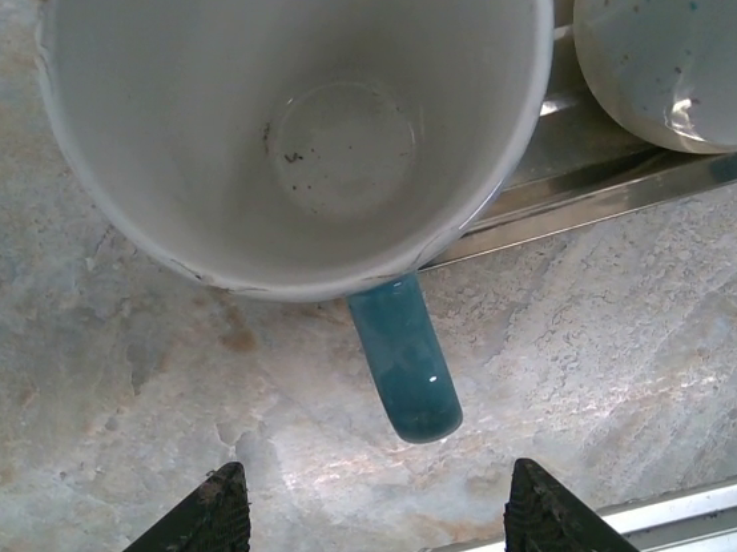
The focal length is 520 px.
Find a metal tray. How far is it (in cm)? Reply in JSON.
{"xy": [637, 189], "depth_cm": 17.2}
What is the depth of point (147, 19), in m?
0.101
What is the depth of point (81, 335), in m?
0.191
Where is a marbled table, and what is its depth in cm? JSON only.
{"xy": [612, 335], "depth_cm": 18.7}
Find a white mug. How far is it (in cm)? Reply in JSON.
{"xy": [693, 55], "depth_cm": 12.2}
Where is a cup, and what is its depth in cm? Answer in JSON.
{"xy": [305, 136], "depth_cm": 18.2}
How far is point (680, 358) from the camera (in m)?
0.187
